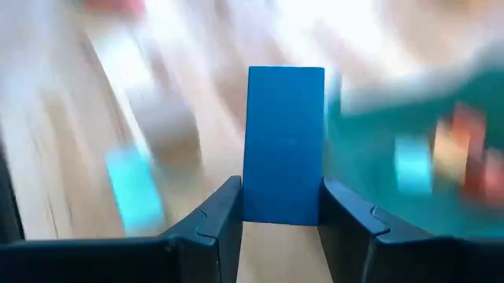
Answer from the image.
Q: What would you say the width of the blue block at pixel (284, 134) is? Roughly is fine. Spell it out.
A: one inch
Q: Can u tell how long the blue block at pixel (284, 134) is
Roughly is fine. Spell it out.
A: two inches
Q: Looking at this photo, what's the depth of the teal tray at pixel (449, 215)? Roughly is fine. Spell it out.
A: nine inches
